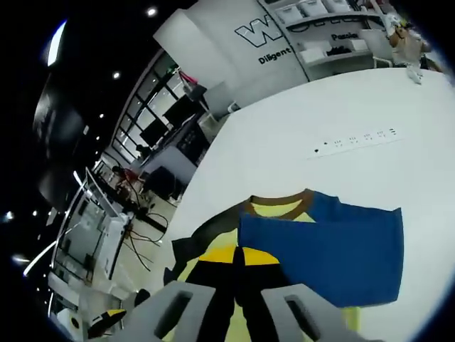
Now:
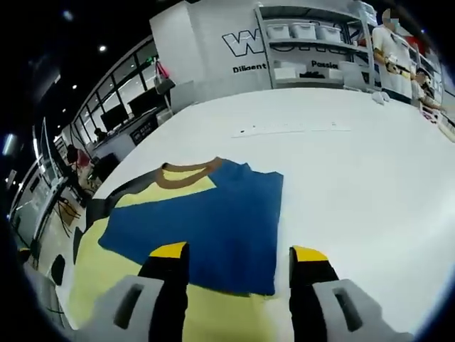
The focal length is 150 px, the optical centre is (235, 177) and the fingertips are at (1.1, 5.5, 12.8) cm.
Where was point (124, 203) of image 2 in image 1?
[219, 243]
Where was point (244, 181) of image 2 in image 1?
[347, 218]
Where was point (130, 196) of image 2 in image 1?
[224, 235]
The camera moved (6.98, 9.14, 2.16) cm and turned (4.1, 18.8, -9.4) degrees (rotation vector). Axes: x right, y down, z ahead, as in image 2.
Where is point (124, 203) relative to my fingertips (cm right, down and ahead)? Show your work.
In image 1: (219, 243)
Lens distortion: large, but it mostly cancels out here
With the camera's turn undone = (219, 243) rotated by (-4.1, -18.8, 9.4) degrees = (150, 256)
Parallax in y = 256 − 203 = 53 px
Pixels from centre = 256 − 177 = 79 px
Depth = (focal length × move down − pixels from centre × move ahead) ÷ parallax = (150 × 9.14 − 79 × 2.16) ÷ 53 = (1371 − 170.64) ÷ 53 = 1200.36 ÷ 53 = 22.6 cm
Right of the camera ≈ -21.5 cm
Down from the camera ≈ 4.9 cm
From the fingertips = (right, down, depth) − fingertips = (-21.5, 4.9, 22.6) − (1.1, 5.5, 12.8) = (-22.6, -0.6, 9.8) cm
Between the fingers? no
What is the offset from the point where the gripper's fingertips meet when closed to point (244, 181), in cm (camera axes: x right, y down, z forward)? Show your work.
In image 1: (347, 218)
Lens distortion: too large to triangulate
Estimated depth ≈ 20.5 cm
Right of the camera = (x − centre x) × depth ÷ focal length = (244 − 235) × 20.5 ÷ 150 = 1.2 cm
Down from the camera = (y − centre y) × depth ÷ focal length = (181 − 177) × 20.5 ÷ 150 = 0.5 cm
From the fingertips = (right, down, depth) − fingertips = (1.2, 0.5, 20.5) − (1.1, 5.5, 12.8) = (0.1, -5.0, 7.7) cm
Between the fingers? no
